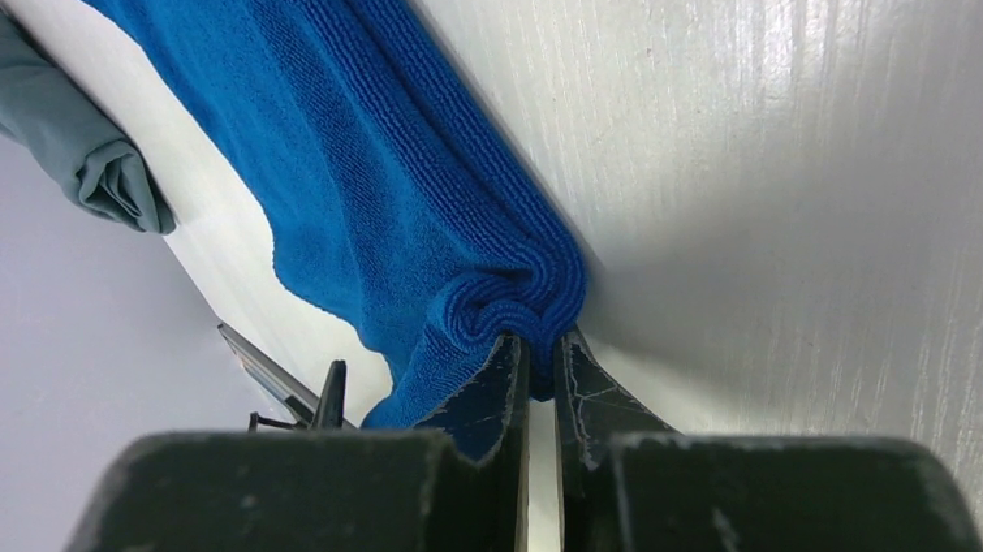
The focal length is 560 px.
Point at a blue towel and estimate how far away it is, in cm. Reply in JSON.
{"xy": [427, 250], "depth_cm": 15.8}
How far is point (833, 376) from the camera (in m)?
0.107
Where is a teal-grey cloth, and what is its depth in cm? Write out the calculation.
Pixel: (86, 154)
Edge pixels: (41, 166), (99, 110)
Span in the image = √((99 - 41)² + (166 - 110)²) = 81 px
Physical span ≈ 6.4 cm
Depth = focal length × physical span / span in the image = 560 × 6.4 / 81 = 44.2 cm
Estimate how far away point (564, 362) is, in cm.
11.0
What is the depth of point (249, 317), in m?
0.523
